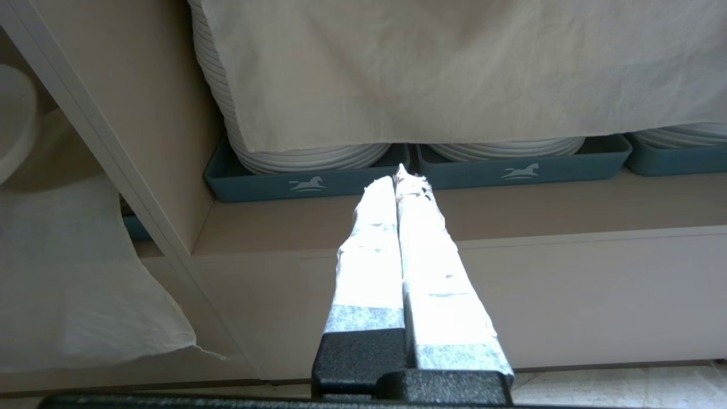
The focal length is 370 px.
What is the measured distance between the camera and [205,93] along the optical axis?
1.533 feet

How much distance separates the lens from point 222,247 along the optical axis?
0.408 metres

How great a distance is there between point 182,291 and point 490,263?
0.366 metres

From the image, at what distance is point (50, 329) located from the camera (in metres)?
0.441

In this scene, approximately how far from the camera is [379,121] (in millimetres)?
389

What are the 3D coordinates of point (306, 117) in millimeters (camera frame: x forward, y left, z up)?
(382, 62, 91)

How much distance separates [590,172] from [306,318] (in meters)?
0.398

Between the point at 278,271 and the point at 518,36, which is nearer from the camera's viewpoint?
the point at 518,36

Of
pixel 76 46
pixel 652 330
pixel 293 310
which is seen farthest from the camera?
pixel 652 330

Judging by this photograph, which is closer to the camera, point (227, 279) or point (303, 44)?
point (303, 44)

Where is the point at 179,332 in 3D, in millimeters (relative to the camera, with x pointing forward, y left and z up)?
(471, 242, -164)

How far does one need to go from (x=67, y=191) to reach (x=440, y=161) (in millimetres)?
413

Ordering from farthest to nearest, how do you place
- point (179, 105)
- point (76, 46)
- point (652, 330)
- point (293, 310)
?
point (652, 330) > point (293, 310) > point (179, 105) > point (76, 46)

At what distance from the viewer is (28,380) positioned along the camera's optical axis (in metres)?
0.626

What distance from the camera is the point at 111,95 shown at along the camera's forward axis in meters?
0.298

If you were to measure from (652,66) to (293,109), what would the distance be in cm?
35.8

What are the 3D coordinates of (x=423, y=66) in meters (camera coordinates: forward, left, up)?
(0.342, -0.053, 0.129)

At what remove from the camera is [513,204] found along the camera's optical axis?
0.425m

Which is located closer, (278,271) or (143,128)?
(143,128)

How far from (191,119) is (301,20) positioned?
0.191m

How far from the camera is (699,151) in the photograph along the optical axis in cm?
41.9

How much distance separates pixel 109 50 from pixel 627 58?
46.7 centimetres

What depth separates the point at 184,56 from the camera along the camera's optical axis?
42.0 cm
